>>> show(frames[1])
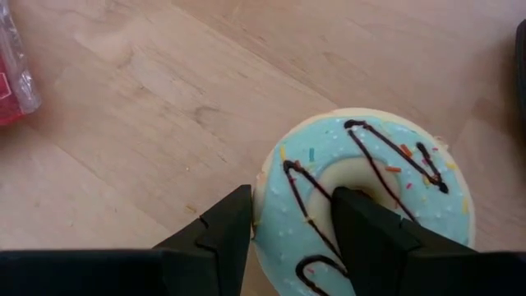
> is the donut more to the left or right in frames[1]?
Right
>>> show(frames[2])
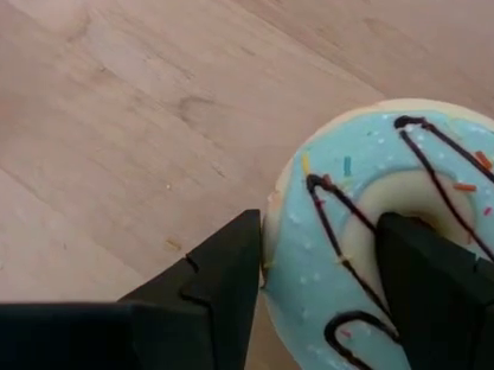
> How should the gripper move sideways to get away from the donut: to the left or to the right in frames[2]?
Left
